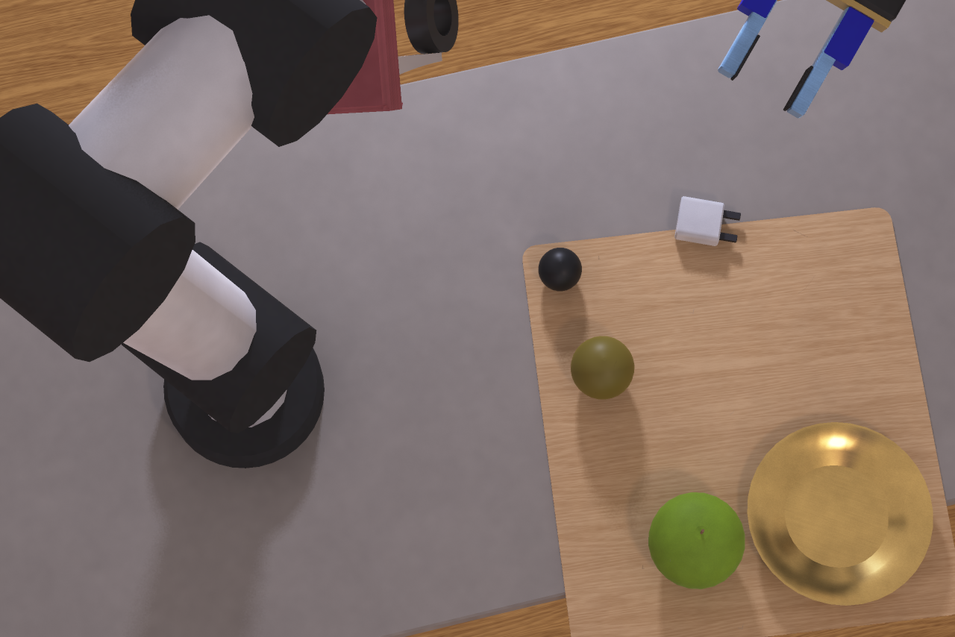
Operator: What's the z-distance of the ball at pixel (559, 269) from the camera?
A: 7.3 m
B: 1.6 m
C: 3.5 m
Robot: B
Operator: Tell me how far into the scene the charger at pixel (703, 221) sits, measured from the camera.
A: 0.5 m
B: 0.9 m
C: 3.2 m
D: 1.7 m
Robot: D
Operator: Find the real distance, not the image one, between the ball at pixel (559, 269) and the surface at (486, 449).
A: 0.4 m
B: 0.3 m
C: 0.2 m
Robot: C
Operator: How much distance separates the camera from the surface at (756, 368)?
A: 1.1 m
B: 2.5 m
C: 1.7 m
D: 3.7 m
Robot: C
